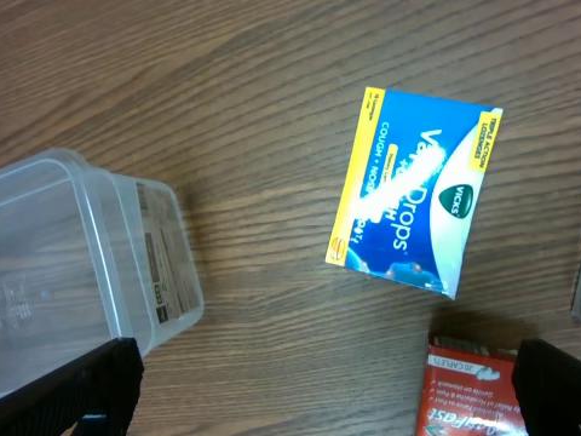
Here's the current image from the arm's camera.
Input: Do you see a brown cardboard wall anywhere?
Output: nope
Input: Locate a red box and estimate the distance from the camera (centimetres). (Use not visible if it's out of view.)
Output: (x=471, y=388), 22.3 centimeters
